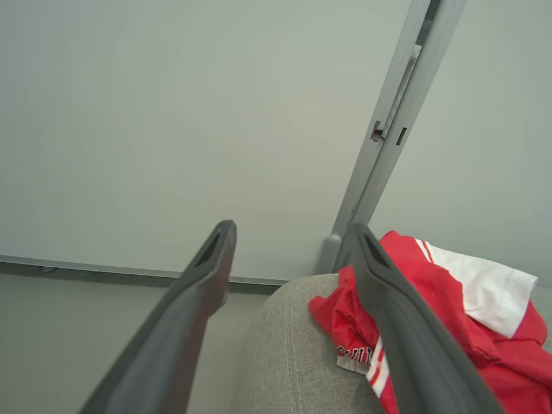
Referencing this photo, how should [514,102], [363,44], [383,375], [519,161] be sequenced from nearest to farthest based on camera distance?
[383,375] → [363,44] → [514,102] → [519,161]

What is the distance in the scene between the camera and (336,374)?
25.7 cm

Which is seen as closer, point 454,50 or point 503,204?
point 454,50

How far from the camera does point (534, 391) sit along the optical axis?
0.601 feet

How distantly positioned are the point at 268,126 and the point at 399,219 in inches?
14.57

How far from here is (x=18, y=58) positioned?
16.71 inches

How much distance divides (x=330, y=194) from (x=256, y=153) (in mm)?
179

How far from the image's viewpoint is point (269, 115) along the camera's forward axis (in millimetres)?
506

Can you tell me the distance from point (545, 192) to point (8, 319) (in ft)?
4.060

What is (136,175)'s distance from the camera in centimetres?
54.4

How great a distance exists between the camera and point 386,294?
0.250 feet

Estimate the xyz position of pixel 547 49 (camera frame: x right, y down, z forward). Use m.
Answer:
(0.486, -0.283, 0.470)

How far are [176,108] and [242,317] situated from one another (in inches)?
19.58

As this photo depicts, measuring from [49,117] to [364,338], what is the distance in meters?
0.585

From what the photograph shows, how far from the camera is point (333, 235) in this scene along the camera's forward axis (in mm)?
649

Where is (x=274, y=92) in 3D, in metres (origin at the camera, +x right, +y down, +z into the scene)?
(-0.002, -0.198, 0.488)

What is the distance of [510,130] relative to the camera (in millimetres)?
550

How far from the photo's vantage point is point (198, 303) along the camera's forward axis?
77mm

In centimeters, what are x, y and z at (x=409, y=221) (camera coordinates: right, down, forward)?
(31.1, 3.3, 65.0)

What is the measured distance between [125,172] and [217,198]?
0.179 meters

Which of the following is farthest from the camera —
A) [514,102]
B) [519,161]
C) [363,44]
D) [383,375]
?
[519,161]

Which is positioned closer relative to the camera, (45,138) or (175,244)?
(45,138)
